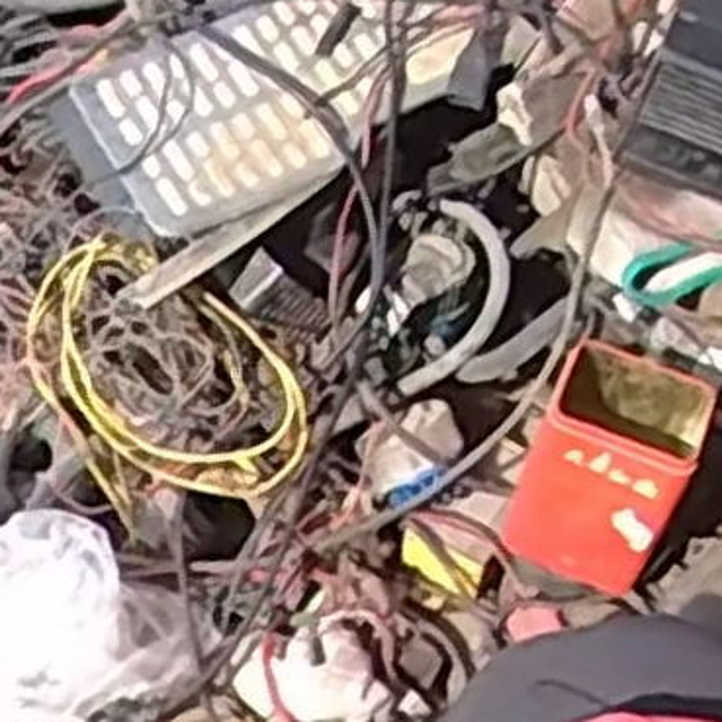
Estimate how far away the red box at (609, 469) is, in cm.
90.4
